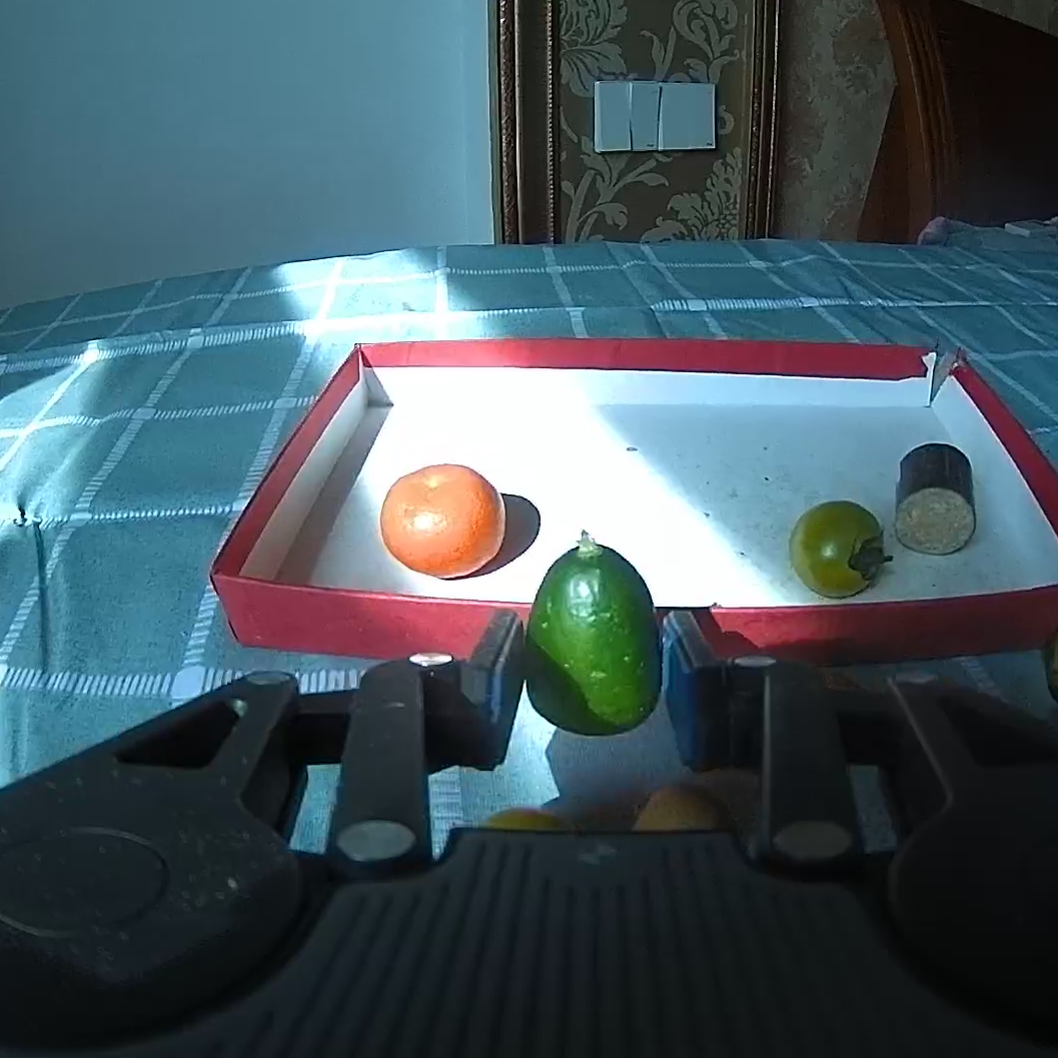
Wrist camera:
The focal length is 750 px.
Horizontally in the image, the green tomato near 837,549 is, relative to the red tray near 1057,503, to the left.
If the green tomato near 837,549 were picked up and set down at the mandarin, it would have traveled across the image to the left.
